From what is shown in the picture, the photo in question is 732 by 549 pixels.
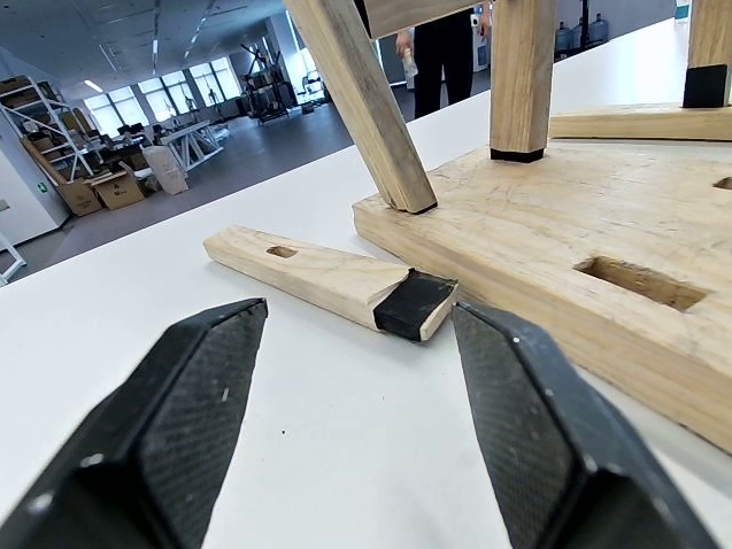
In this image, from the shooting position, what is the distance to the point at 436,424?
0.408 feet

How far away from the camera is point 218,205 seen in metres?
0.466

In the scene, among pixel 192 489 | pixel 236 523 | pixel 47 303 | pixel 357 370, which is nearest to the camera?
pixel 192 489

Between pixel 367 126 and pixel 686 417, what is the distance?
0.184 m

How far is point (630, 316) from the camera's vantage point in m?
0.112

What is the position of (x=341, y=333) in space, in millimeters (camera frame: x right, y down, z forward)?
(-13, 31, 180)

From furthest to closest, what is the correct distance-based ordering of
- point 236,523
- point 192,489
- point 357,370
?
point 357,370 > point 236,523 > point 192,489

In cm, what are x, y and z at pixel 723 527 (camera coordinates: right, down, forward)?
(9.0, 6.3, 8.1)

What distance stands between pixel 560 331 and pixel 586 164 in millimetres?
135

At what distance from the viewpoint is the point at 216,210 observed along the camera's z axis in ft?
1.462

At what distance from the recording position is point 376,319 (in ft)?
0.535

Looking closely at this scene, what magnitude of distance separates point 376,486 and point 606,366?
89 mm

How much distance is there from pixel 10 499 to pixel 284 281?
0.523 ft

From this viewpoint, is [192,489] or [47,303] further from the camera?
[47,303]

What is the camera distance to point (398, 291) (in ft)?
0.547

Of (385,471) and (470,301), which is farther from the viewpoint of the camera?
(470,301)

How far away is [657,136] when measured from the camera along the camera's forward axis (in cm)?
27.0

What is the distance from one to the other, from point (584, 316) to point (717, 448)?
0.050m

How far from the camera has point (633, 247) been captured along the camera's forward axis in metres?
0.138

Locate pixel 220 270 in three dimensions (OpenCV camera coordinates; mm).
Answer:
(-122, -3, 291)

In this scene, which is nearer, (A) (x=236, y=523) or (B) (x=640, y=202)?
(A) (x=236, y=523)

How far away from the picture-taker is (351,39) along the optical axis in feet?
0.568

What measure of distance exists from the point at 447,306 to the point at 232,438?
0.111m
